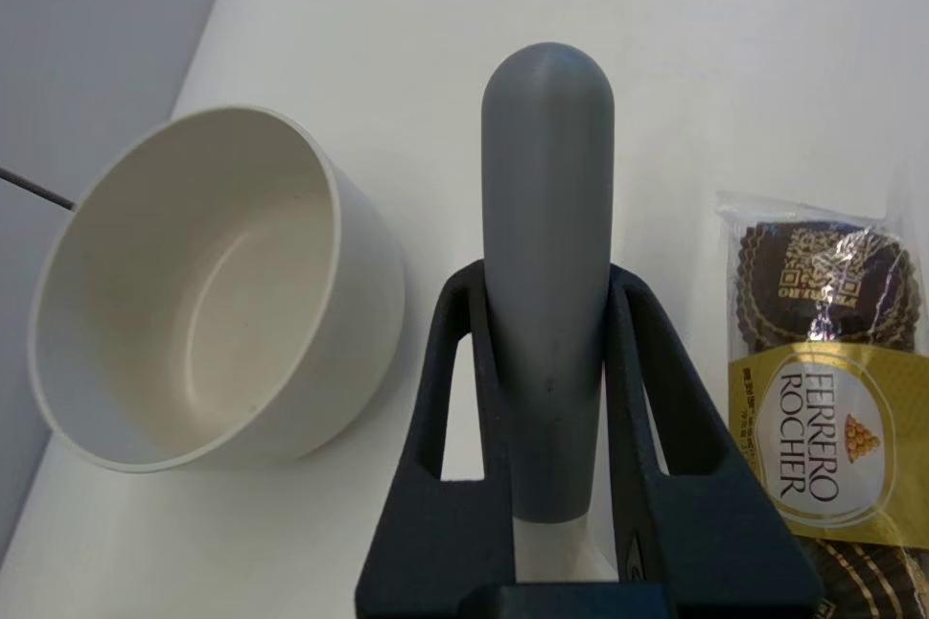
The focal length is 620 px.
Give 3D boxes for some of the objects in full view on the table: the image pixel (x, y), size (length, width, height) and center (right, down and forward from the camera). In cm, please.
- white bowl: [222, 293]; [11.8, 11.3, 5.8]; [-7.8, -0.2, 21.8] cm

